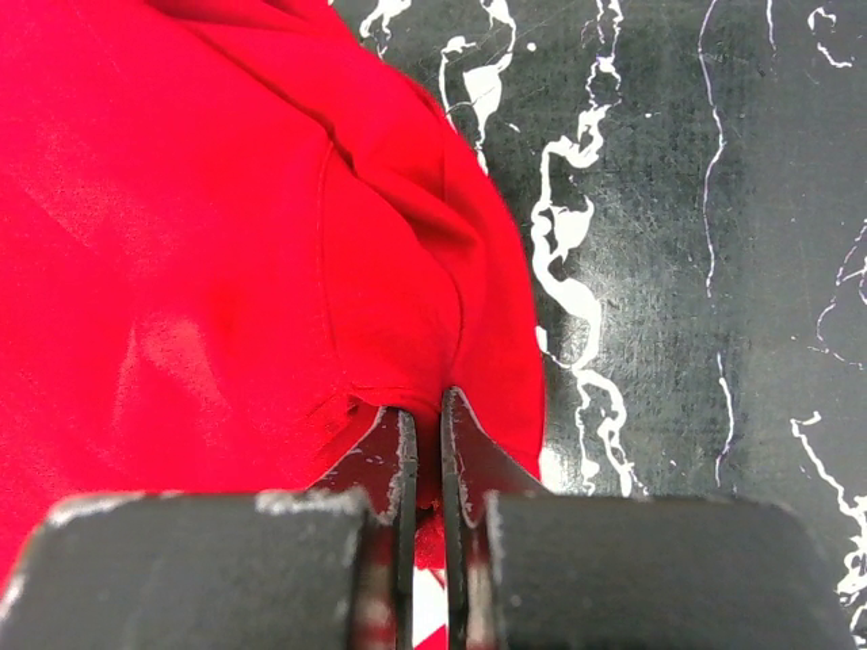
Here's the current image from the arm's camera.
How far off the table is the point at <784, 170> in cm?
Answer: Around 0.0 centimetres.
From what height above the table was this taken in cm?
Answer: Around 21.3 centimetres.
